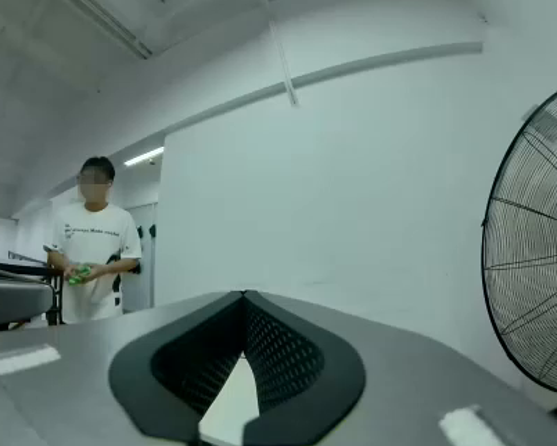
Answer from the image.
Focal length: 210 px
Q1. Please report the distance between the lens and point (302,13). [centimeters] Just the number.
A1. 106.1

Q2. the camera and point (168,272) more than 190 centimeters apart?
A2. no

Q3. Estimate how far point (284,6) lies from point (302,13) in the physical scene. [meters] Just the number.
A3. 0.224

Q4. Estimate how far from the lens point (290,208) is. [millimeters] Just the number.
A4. 996

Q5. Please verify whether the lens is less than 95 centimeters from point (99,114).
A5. no

